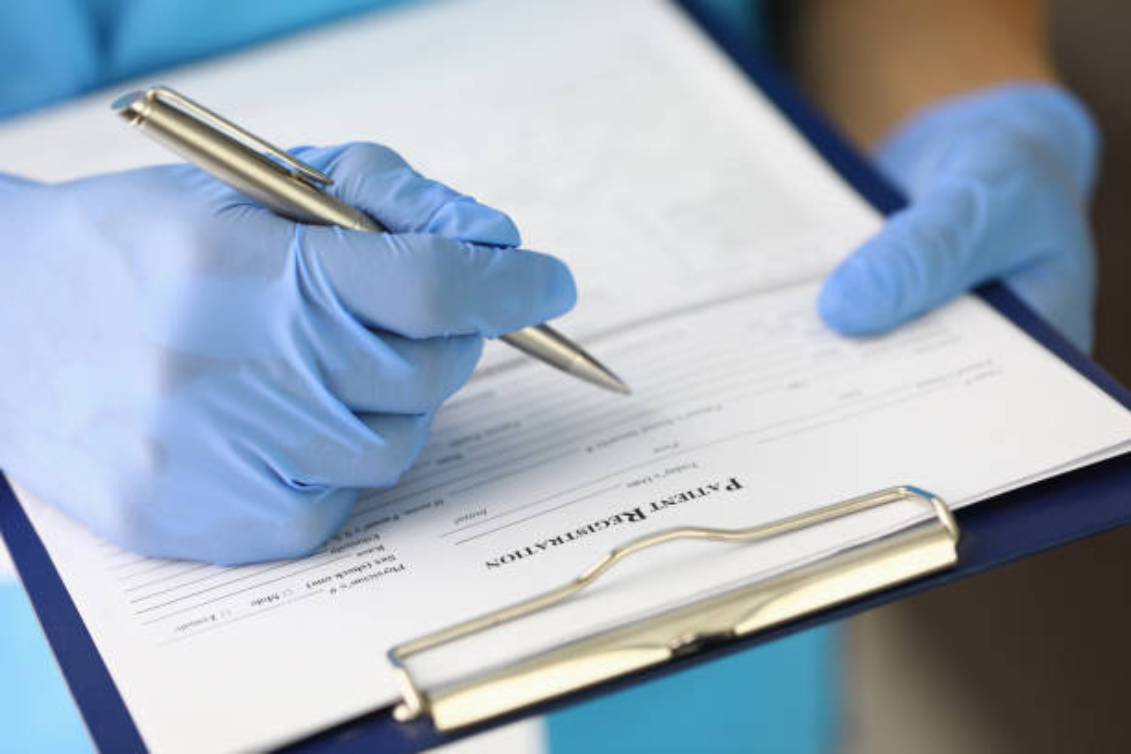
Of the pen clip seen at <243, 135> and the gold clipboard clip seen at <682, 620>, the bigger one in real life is the gold clipboard clip.
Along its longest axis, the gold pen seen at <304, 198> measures 12.0 centimetres.
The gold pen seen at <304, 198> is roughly 1.1 centimetres across.
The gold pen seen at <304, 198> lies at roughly 38.2 centimetres from the camera.
